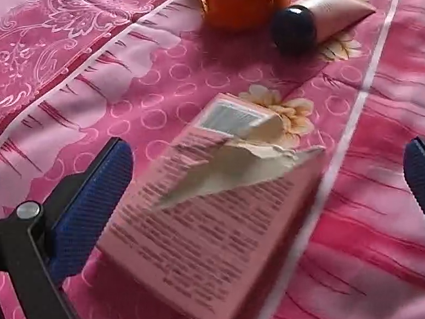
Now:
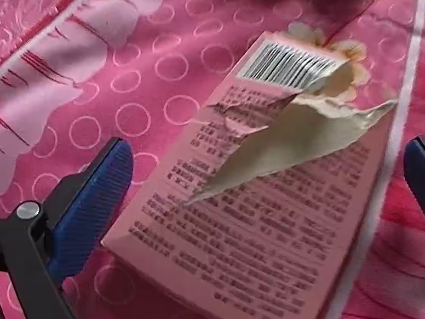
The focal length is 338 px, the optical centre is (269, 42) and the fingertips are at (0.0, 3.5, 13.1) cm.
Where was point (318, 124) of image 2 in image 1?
[250, 161]
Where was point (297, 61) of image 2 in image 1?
[235, 114]
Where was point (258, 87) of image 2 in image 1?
[206, 133]
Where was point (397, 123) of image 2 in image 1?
[333, 166]
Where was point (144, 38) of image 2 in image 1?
[135, 95]
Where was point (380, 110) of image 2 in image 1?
[307, 154]
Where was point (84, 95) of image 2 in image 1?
[87, 137]
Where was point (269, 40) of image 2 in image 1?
[220, 99]
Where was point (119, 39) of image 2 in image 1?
[115, 95]
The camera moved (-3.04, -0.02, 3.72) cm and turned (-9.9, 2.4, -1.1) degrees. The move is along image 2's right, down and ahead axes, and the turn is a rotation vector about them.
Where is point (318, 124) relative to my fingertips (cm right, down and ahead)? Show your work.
Same point in image 1: (250, 161)
Lens distortion: small
Without the rotation = (250, 161) rotated by (9.9, -2.4, 1.1) degrees = (235, 98)
Shift in x = 235 - 318 = -83 px
Pixels from centre = 235 - 269 = -34 px
Depth = (focal length · move right - pixels from centre · move ahead) / shift = (338 · (-3.04) - (-34) · 3.72) / (-83) = (-1027.52 - (-126.48)) / (-83) = -901.04 / (-83) = 10.9 cm
Right of the camera = (x - centre x) · depth / focal length = (318 - 269) · 10.9 / 338 = 1.6 cm
Down from the camera = (y - centre y) · depth / focal length = (124 - 42) · 10.9 / 338 = 2.6 cm
Offset = (right, down, depth) - fingertips = (1.6, 2.6, 10.9) - (0.0, 3.5, 13.1) = (1.6, -0.9, -2.2) cm
Would the fingertips close on that exact spot? maybe
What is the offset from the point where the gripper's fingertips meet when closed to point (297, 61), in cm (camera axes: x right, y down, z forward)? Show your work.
Same point in image 1: (235, 114)
Lens distortion: small
Without the rotation = (235, 114) rotated by (9.9, -2.4, 1.1) degrees = (221, 54)
Shift in x = 221 - 297 = -76 px
Pixels from centre = 221 - 269 = -48 px
Depth = (focal length · move right - pixels from centre · move ahead) / shift = (338 · (-3.04) - (-48) · 3.72) / (-76) = (-1027.52 - (-178.56)) / (-76) = -848.96 / (-76) = 11.2 cm
Right of the camera = (x - centre x) · depth / focal length = (297 - 269) · 11.2 / 338 = 0.9 cm
Down from the camera = (y - centre y) · depth / focal length = (61 - 42) · 11.2 / 338 = 0.6 cm
Offset = (right, down, depth) - fingertips = (0.9, 0.6, 11.2) - (0.0, 3.5, 13.1) = (0.9, -2.9, -1.9) cm
Would the fingertips close on that exact spot? no
